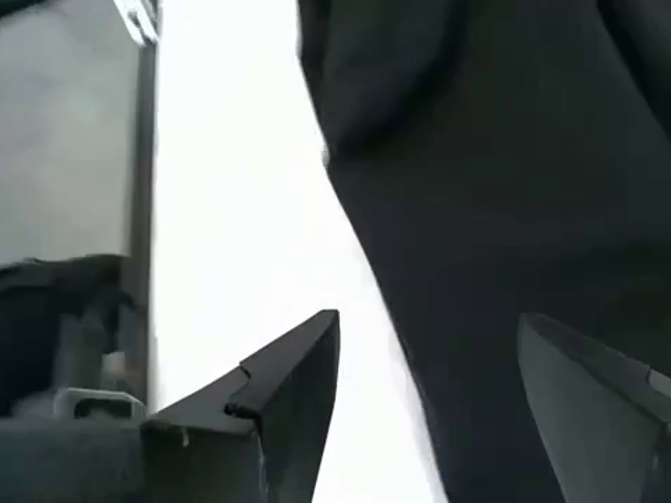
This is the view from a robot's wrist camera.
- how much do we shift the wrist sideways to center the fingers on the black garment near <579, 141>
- Right: 87 millimeters.
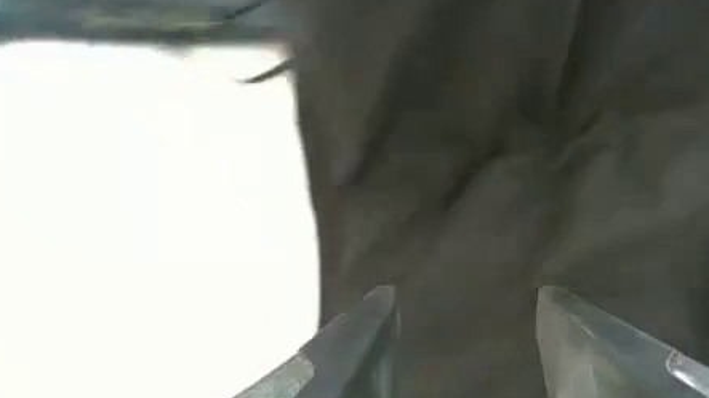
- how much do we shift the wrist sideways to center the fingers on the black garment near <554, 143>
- Right: 56 millimeters.
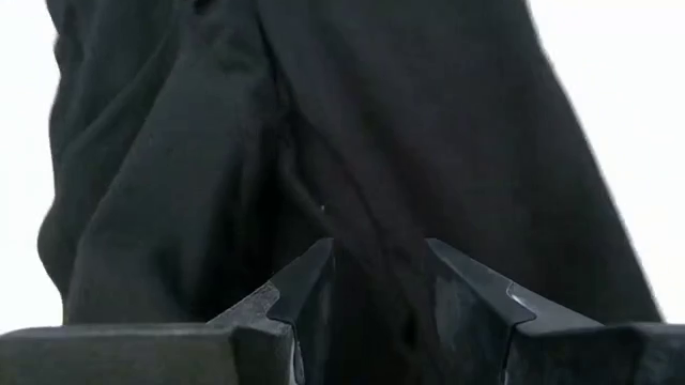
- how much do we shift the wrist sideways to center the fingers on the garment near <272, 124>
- Left: 45 millimeters.
